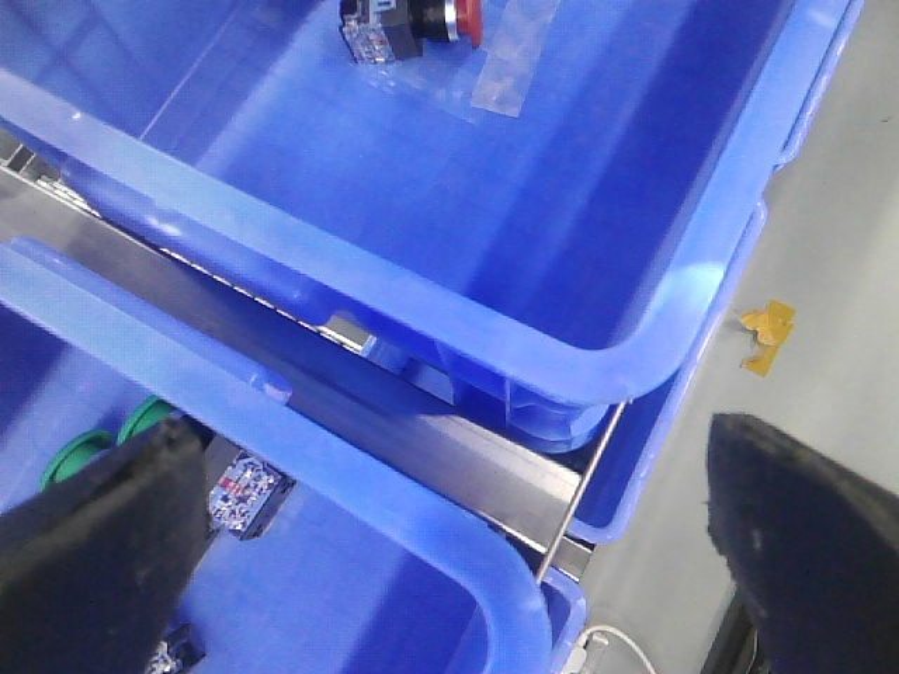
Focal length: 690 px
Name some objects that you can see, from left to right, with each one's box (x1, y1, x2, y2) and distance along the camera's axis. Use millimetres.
1. blue plastic bin: [0, 0, 850, 451]; 356 mm
2. blue plastic bin: [0, 239, 586, 674]; 324 mm
3. green round cap: [41, 430, 112, 489]; 329 mm
4. green round cap: [117, 396, 176, 445]; 328 mm
5. clear plastic bag: [367, 0, 562, 121]; 396 mm
6. yellow plastic piece: [740, 300, 796, 376]; 1089 mm

